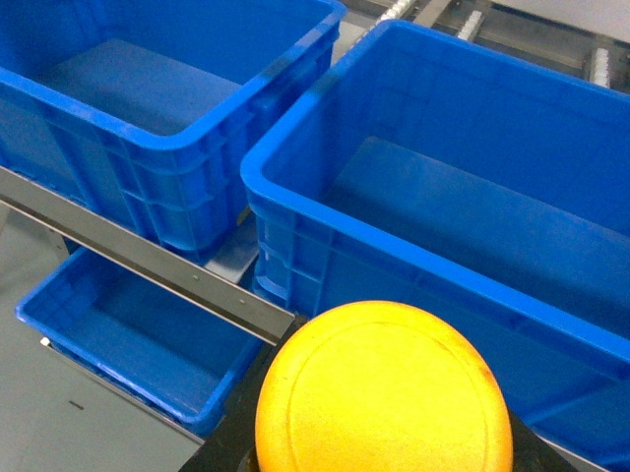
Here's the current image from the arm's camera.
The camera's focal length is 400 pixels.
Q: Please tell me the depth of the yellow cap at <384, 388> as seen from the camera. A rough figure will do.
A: About 0.06 m.
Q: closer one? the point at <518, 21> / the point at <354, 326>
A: the point at <354, 326>
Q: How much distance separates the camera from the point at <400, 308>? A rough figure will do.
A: Depth: 0.07 m.
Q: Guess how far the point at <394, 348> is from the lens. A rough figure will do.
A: Roughly 0.07 m.
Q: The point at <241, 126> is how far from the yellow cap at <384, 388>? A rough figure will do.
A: My estimate is 0.33 m.
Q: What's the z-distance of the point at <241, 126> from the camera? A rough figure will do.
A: I'd estimate 0.36 m.
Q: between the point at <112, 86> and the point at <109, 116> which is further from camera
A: That's the point at <112, 86>.
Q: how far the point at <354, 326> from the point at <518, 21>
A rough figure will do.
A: I'd say 1.13 m.
